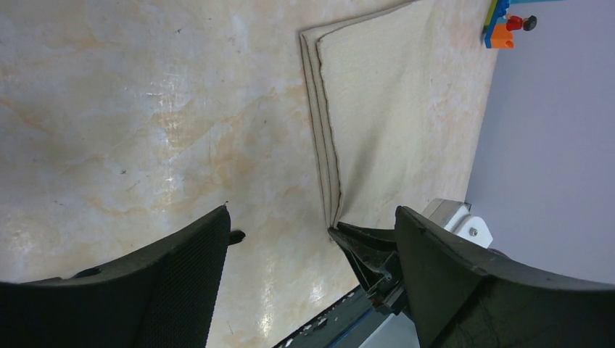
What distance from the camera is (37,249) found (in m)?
0.160

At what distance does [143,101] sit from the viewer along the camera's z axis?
0.182m

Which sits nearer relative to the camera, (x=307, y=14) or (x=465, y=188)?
(x=307, y=14)

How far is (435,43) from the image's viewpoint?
0.462 meters

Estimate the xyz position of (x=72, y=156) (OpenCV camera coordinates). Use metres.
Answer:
(-0.126, -0.009, 0.162)

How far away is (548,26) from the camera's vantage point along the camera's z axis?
27.81 inches

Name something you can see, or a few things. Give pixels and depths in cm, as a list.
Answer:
- toy bricks [501, 30]: 59.1 cm
- napkin [399, 109]: 42.3 cm

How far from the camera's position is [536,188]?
0.774 meters

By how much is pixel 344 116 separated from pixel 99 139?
0.739ft

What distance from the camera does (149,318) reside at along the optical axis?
0.075 m

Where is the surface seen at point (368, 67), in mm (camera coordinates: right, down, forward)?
(62, -118, 344)

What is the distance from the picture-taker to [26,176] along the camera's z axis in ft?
0.492

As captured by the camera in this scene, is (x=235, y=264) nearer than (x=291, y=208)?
Yes

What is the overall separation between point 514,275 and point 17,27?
0.206 meters

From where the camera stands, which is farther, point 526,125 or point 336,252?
point 526,125

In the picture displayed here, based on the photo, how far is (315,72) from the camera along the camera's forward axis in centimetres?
28.4

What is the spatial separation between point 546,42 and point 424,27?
0.503 m

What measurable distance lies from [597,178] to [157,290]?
91.4 cm
